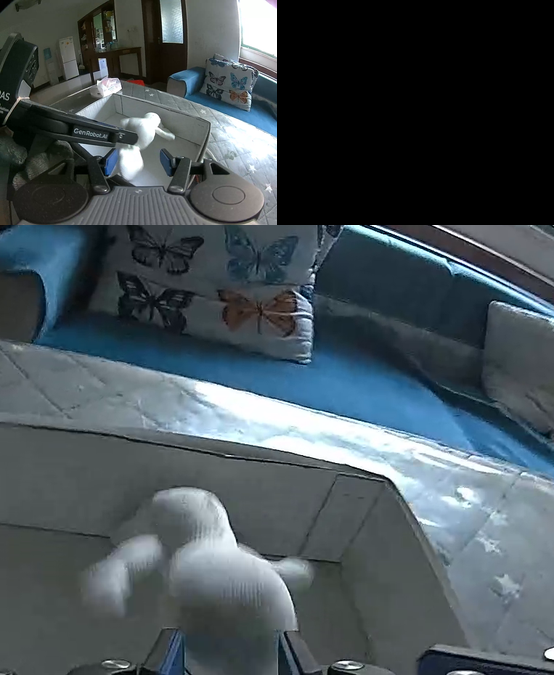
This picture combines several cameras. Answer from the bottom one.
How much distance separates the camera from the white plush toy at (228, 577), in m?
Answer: It's about 0.16 m away.
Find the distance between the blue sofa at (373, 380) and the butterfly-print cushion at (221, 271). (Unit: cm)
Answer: Around 52 cm.
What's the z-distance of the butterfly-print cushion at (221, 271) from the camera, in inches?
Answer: It's 55 in away.
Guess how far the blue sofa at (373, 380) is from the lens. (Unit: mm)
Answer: It's 1510 mm away.
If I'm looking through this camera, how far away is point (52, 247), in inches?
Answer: 43 in or so.
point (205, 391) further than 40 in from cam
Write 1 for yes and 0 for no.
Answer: 0
